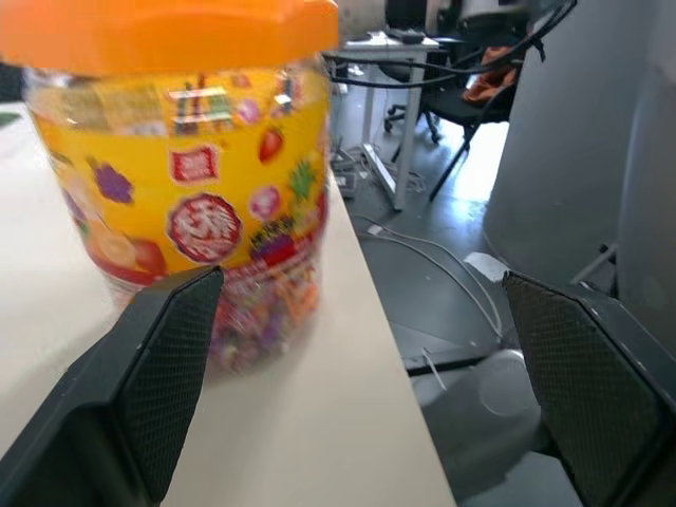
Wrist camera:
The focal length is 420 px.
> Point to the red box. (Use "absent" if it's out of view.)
absent
> Where in the image can you see the jar? (Use "absent" if it's out of view.)
(x=190, y=212)
